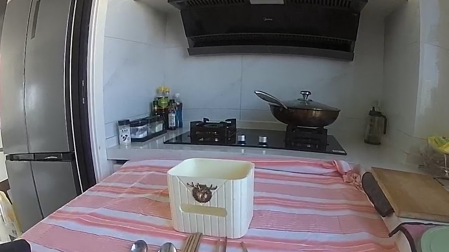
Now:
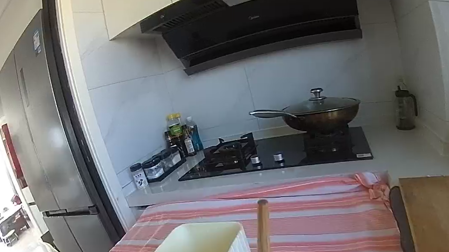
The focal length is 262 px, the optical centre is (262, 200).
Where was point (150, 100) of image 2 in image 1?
[148, 67]
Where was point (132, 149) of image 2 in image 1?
[123, 106]
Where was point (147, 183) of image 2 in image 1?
[130, 141]
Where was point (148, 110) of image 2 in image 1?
[144, 76]
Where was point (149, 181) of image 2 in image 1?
[132, 139]
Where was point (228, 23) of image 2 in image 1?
[243, 18]
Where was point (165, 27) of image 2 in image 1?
[187, 4]
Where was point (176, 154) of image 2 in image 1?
[160, 123]
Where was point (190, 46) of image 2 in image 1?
[199, 29]
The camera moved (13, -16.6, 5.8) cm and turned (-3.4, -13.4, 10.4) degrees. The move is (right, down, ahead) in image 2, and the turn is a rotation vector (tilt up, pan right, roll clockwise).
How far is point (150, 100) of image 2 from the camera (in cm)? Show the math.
Match in image 1: (148, 67)
Lens distortion: too large to triangulate
Depth ≈ 120.2 cm
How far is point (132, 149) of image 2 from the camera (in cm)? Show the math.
Match in image 1: (123, 106)
Lens distortion: too large to triangulate
Depth ≈ 108.7 cm
